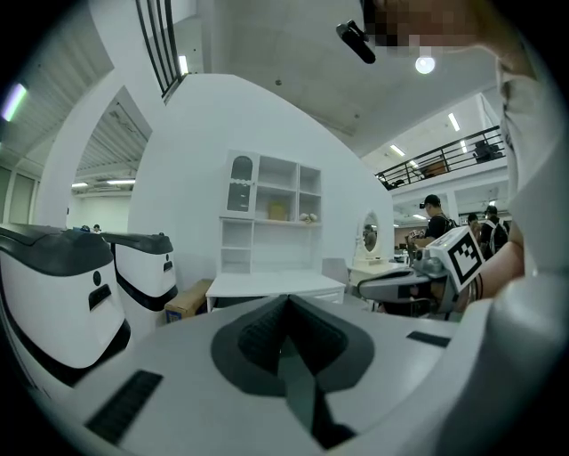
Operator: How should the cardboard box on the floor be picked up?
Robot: Grip it from opposite sides and lift it gently, without squeezing hard enough to crush the cardboard.
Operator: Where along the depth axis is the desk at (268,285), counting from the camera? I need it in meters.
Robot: 0.94
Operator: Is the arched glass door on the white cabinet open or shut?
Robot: The arched glass door is shut.
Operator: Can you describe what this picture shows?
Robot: A wide-angle view over a dark gripper shows a white hutch with shelves and a desk against a white wall, black-and-white machines on the left, and people on the right in a large indoor space with a railed upper level.
